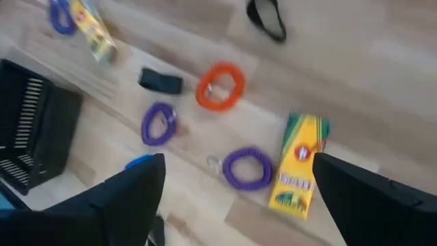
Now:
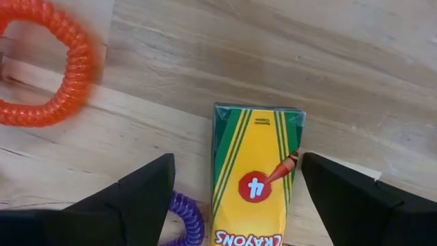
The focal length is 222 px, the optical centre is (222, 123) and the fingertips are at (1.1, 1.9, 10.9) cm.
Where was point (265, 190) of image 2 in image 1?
[306, 156]
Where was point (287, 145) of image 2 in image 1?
[321, 135]
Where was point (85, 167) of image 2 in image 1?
[225, 133]
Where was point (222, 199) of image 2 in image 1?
[285, 157]
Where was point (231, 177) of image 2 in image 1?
[291, 147]
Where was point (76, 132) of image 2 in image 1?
[226, 117]
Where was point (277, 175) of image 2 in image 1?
[313, 149]
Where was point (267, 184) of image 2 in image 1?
[308, 153]
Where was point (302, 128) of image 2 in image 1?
[329, 128]
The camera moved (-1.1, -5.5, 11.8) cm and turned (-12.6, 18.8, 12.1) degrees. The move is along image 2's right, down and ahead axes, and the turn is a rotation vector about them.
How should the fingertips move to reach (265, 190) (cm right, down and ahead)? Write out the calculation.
Same point in image 1: (306, 156)
Lens distortion: small
Without the rotation = (306, 156) rotated by (12.6, -18.8, -12.1) degrees = (229, 97)
Parallax in y = 97 - 190 = -93 px
Pixels from centre = 97 - 123 = -26 px
Depth = (focal length * move down - pixels from centre * move ahead) / parallax = (222 * (-5.5) - (-26) * 11.8) / (-93) = (-1221 - (-306.8)) / (-93) = -914.2 / (-93) = 9.8 cm
Right of the camera = (x - centre x) * depth / focal length = (265 - 222) * 9.8 / 222 = 1.9 cm
Down from the camera = (y - centre y) * depth / focal length = (190 - 123) * 9.8 / 222 = 3.0 cm
From the fingertips = (right, down, depth) - fingertips = (1.9, 3.0, 9.8) - (1.1, 1.9, 10.9) = (0.8, 1.1, -1.1) cm
Is that point where the fingertips would close? yes
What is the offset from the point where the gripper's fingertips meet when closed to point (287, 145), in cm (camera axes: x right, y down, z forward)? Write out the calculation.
Same point in image 1: (321, 135)
Lens distortion: small
Without the rotation = (321, 135) rotated by (12.6, -18.8, -12.1) degrees = (239, 74)
Parallax in y = 74 - 145 = -71 px
Pixels from centre = 74 - 123 = -49 px
Depth = (focal length * move down - pixels from centre * move ahead) / parallax = (222 * (-5.5) - (-49) * 11.8) / (-71) = (-1221 - (-578.2)) / (-71) = -642.8 / (-71) = 9.1 cm
Right of the camera = (x - centre x) * depth / focal length = (287 - 222) * 9.1 / 222 = 2.7 cm
Down from the camera = (y - centre y) * depth / focal length = (145 - 123) * 9.1 / 222 = 0.9 cm
From the fingertips = (right, down, depth) - fingertips = (2.7, 0.9, 9.1) - (1.1, 1.9, 10.9) = (1.6, -1.0, -1.8) cm
Is that point where the fingertips would close? maybe
